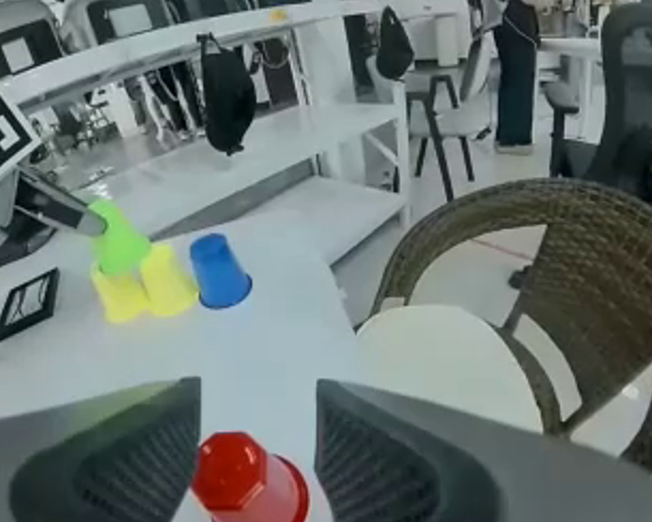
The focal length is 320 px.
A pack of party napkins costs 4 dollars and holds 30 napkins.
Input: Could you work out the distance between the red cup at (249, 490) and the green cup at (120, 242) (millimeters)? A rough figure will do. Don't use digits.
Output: three hundred three millimetres
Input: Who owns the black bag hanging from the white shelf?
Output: Can't tell from the photo.
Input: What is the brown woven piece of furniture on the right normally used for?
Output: Sitting on.
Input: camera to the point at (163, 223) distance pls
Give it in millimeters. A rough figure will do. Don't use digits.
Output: seven hundred thirteen millimetres
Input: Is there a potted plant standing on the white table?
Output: No, there isn't.
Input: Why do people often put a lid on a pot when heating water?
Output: A lid traps heat and steam, so the water boils sooner.
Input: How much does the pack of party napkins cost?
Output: 4 dollars.
